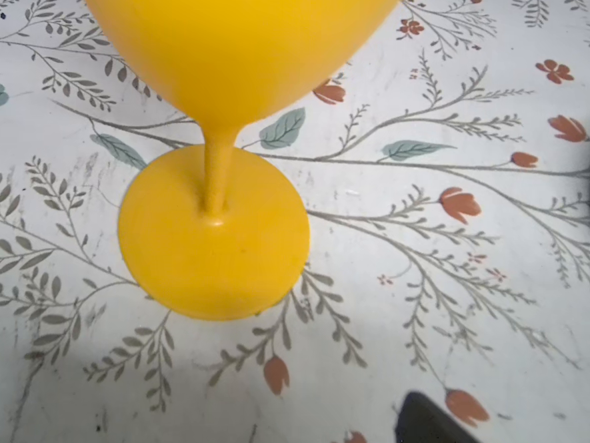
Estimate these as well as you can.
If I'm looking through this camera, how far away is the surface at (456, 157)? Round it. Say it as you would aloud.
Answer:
Twenty-two centimetres
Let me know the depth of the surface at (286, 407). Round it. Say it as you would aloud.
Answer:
Fifteen centimetres
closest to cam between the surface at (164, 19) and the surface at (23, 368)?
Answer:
The surface at (164, 19)
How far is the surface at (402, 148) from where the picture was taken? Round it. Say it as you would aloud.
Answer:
Twenty-two centimetres
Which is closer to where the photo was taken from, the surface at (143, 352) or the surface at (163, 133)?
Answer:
The surface at (143, 352)
